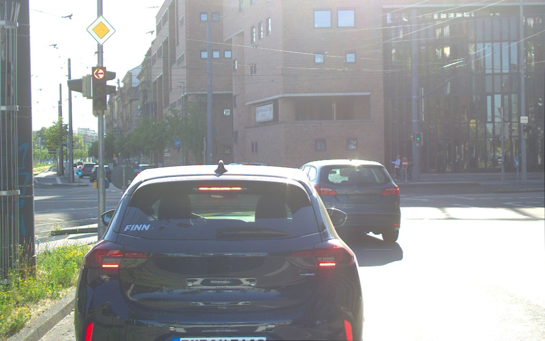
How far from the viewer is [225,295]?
528 cm

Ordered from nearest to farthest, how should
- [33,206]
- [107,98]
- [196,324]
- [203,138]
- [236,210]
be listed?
[196,324], [236,210], [33,206], [107,98], [203,138]

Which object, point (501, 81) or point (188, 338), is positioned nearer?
point (188, 338)

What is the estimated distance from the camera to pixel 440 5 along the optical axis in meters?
74.2

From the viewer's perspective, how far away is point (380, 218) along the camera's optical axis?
1599 cm

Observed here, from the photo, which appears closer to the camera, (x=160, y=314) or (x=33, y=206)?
(x=160, y=314)

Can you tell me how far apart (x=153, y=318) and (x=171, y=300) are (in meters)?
0.15

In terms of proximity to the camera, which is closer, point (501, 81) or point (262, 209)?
point (262, 209)

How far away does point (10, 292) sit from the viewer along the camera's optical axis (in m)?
9.80

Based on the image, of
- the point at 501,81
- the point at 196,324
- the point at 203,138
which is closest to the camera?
the point at 196,324

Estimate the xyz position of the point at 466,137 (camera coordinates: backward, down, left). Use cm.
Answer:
(-7229, -214, -1458)

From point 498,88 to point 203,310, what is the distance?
68776 mm

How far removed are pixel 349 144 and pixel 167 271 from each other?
229 ft

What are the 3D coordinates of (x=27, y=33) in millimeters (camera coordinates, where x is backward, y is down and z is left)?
(-10833, -1478, 2709)

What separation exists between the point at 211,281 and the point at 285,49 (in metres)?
71.7

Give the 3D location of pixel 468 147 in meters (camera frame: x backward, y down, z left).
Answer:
(-72.16, -1.46, -14.69)

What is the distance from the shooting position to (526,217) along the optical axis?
2528 cm

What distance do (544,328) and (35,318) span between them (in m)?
4.47

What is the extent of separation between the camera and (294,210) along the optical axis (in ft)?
19.0

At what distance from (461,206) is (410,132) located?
46.7 m

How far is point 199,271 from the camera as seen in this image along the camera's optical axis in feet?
17.3

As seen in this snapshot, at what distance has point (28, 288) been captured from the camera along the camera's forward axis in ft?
32.4

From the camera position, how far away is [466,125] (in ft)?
259
